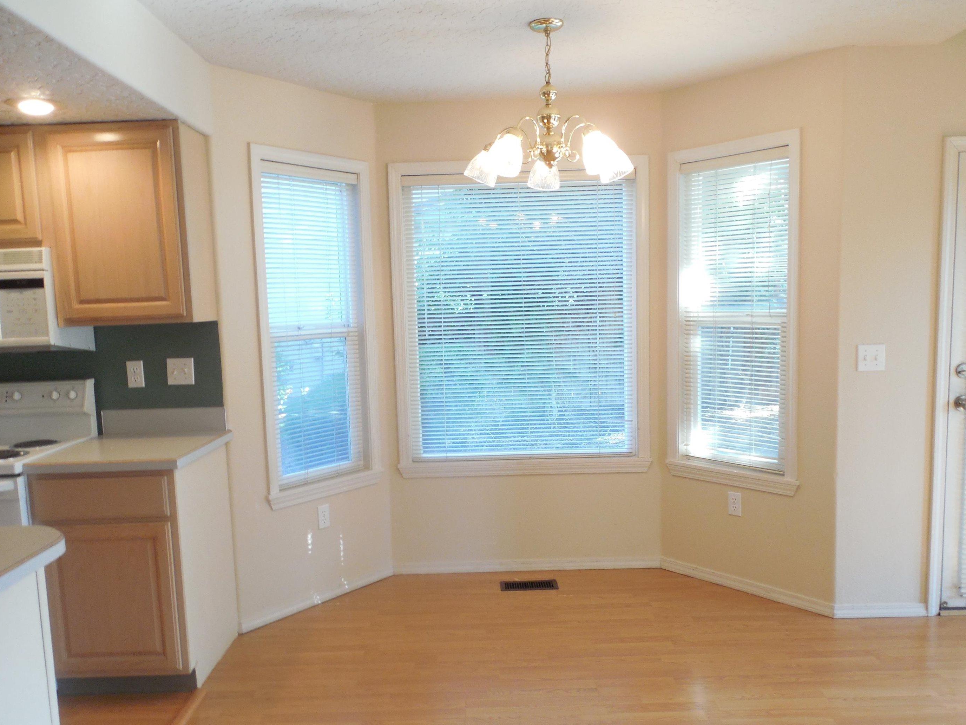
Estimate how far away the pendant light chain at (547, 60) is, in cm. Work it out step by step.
Edges: (547, 30), (547, 85)
Real span ≈ 20.7 cm
Apparent span = 85 - 30 = 55 px
Focal length ≈ 780 px
Depth = focal length × real span / apparent span = 780 × 20.7 / 55 = 293.6 cm
